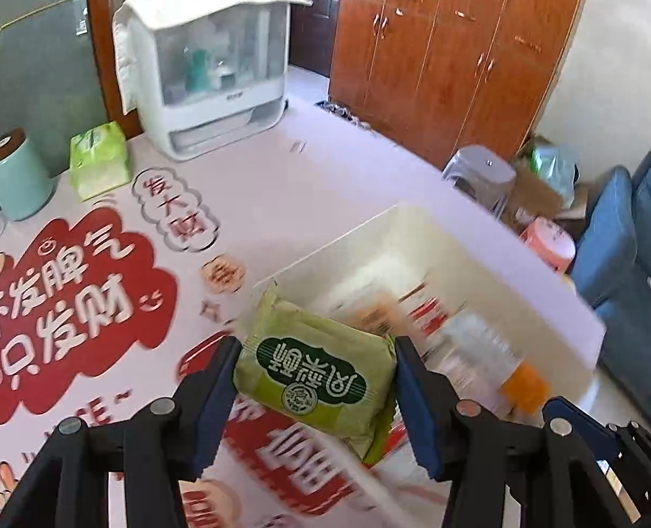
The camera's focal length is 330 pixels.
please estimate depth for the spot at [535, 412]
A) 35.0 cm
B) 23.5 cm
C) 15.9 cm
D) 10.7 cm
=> B) 23.5 cm
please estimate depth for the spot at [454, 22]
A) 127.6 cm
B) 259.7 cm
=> A) 127.6 cm
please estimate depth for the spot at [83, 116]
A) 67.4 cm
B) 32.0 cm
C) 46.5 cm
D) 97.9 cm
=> C) 46.5 cm
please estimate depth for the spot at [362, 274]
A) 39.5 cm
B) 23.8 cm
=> A) 39.5 cm
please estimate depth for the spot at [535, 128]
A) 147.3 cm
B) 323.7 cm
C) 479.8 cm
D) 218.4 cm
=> A) 147.3 cm
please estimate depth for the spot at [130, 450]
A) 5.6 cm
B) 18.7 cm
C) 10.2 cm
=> A) 5.6 cm
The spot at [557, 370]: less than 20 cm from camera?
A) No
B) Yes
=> A) No
